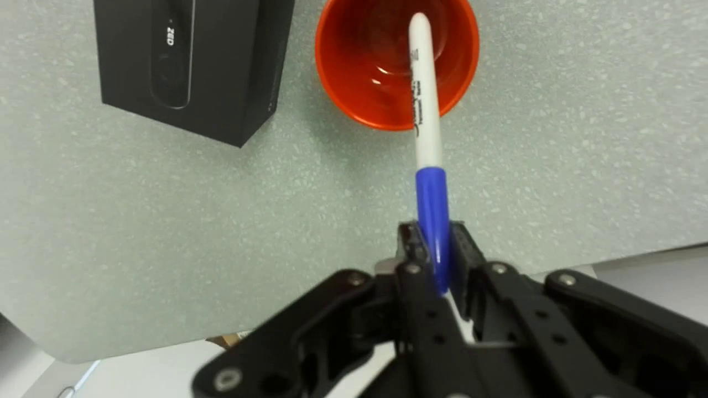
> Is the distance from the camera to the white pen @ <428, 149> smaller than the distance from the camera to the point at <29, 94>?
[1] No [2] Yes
2
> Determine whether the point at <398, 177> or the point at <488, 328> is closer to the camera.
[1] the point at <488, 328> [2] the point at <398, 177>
1
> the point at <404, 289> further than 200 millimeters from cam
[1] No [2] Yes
1
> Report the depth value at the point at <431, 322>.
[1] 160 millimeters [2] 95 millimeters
2
